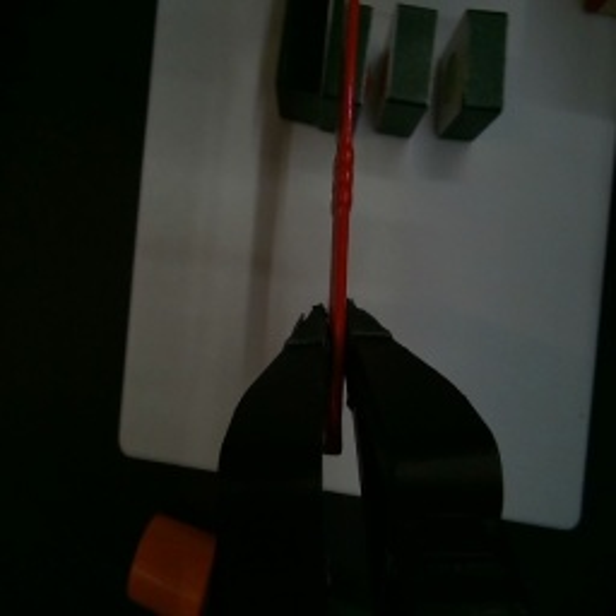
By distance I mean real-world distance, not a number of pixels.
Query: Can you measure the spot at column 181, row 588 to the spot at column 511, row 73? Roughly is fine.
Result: 27 cm
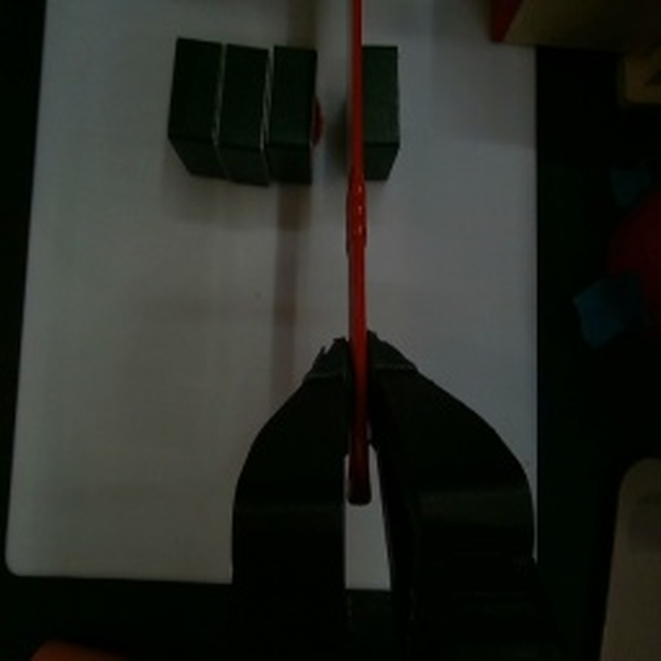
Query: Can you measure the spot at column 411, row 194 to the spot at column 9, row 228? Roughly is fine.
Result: 23 cm
